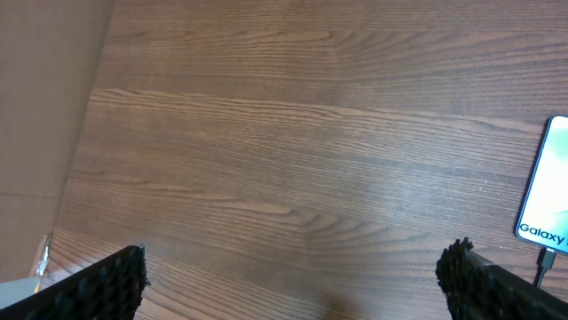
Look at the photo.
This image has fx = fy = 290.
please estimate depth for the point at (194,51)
530 mm
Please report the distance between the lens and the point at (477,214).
360 mm
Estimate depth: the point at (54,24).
520 mm
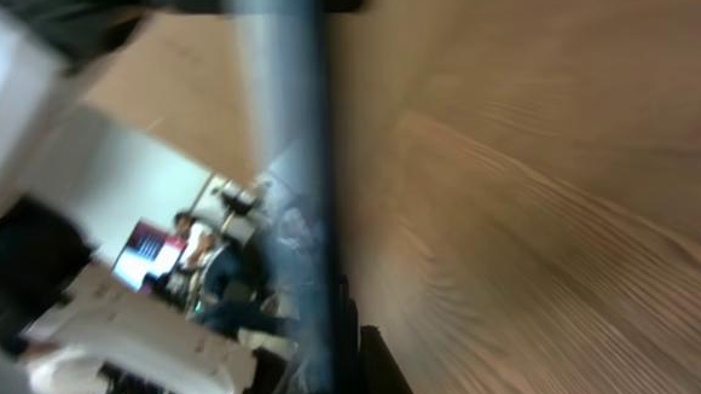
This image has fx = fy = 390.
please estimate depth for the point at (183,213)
3771 mm
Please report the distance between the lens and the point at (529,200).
429 mm
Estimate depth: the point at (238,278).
3557 mm
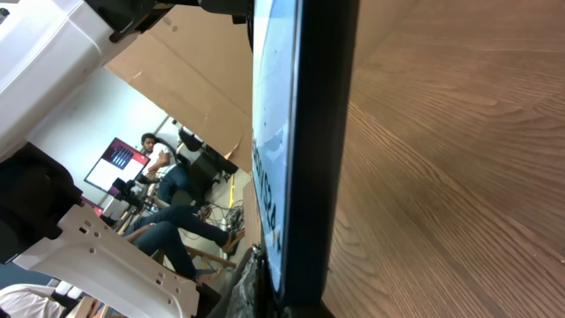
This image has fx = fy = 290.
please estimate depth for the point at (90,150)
3620 mm
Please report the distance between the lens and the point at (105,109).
3529 mm
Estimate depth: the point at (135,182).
2738 mm
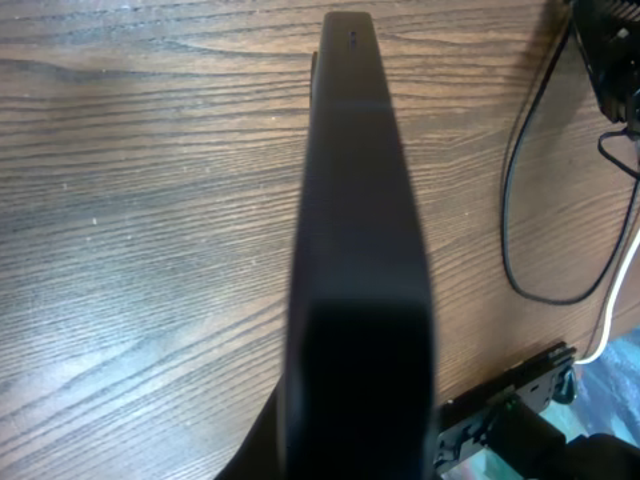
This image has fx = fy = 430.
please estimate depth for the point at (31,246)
213 mm
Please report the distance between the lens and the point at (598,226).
498 mm
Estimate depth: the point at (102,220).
225 mm
